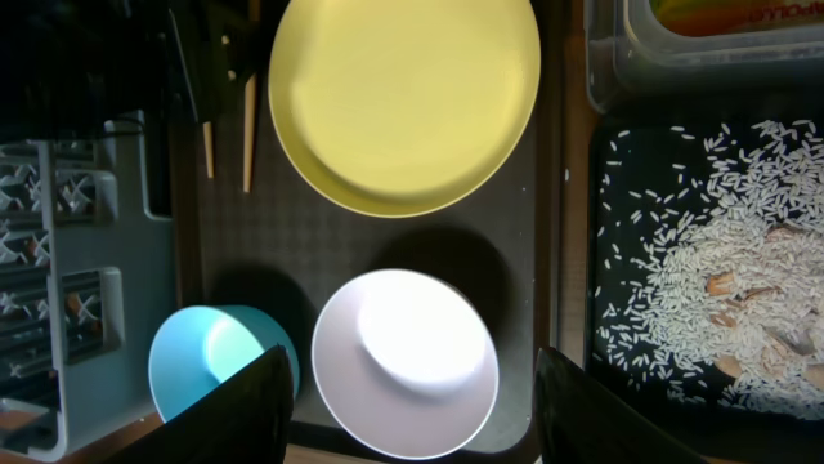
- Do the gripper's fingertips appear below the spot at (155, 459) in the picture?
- no
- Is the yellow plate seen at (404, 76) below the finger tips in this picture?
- no
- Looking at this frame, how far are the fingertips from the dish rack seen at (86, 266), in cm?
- around 29.6 cm
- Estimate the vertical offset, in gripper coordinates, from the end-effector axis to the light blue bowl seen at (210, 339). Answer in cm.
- 15.8 cm down
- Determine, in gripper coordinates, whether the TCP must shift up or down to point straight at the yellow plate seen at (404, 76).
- up
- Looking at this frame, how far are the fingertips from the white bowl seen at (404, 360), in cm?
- around 21.6 cm
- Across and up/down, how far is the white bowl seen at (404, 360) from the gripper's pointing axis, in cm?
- 0.3 cm left and 14.0 cm down
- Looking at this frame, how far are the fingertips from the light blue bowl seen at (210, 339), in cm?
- around 31.0 cm
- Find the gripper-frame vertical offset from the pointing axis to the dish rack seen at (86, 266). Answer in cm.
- 7.1 cm down
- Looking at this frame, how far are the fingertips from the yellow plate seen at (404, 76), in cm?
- around 23.6 cm
